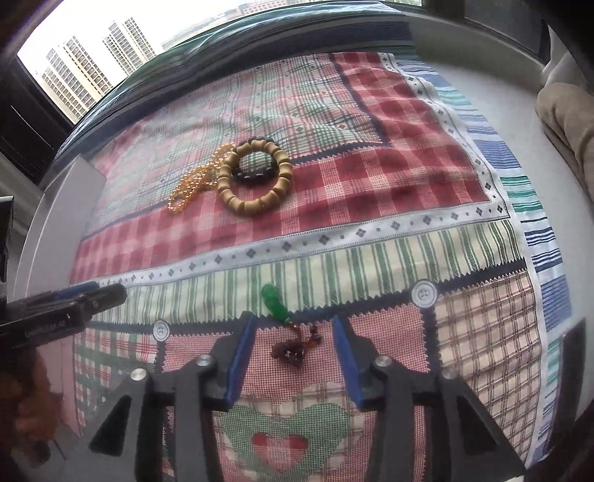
> Is point <140, 315> more distant from the camera than 9 centimetres? (Y/N)
Y
> What is the depth value of point <313, 136> (centimeters)? Just the number.
23.9
> Looking at this photo, what's the depth of point <306, 210> (centimeters)? Just the number.
20.8
> How far away does point <306, 254> sit from the point where this was shot (centimeters)? Just the number.
19.3
> I'm wondering how far point <306, 254> is from point <150, 357>. [centimeters] Just the number.
19.3
> How far away does point <111, 347> sit from the point where this was shot (centimeters)? Just the number.
20.5
> Find the distance between point <289, 186> and the camera. [centimeters] Just the number.
22.1
> distance camera point <150, 357>
[centimeters] Just the number.
18.8
